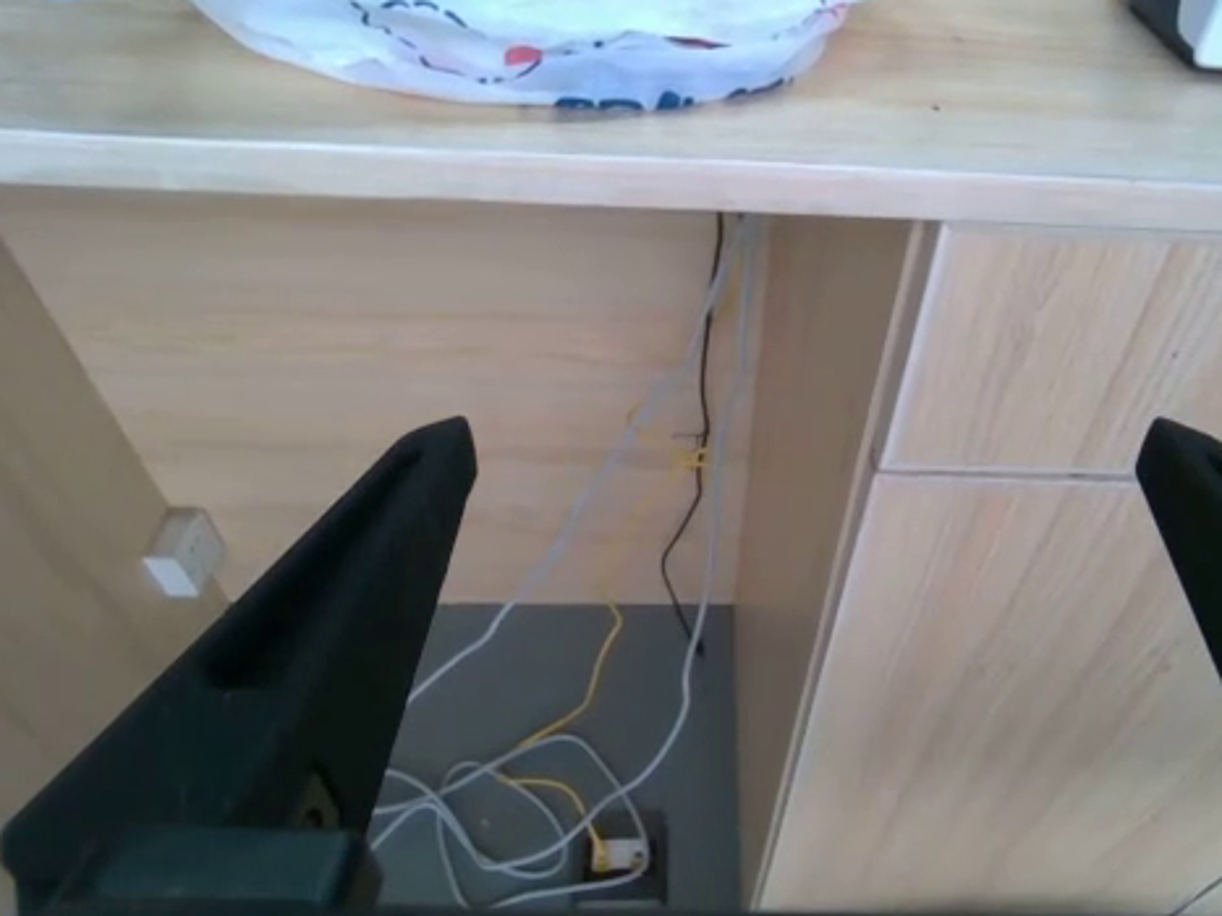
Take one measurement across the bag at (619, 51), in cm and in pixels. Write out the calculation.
Actual size ≈ 20.5 cm
Edge pixels: (257, 51), (822, 51)
Size in the image = 822 − 257 = 565 px
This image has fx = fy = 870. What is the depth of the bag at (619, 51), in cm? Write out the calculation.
Distance from the camera = focal length × actual size / size in the image = 870 × 20.5 / 565 = 31.6 cm
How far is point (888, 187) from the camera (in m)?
0.30
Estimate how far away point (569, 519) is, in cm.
111.8
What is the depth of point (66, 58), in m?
0.31
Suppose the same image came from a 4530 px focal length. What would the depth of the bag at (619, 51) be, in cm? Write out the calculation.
Distance from the camera = focal length × actual size / size in the image = 4530 × 20.5 / 565 = 164.4 cm
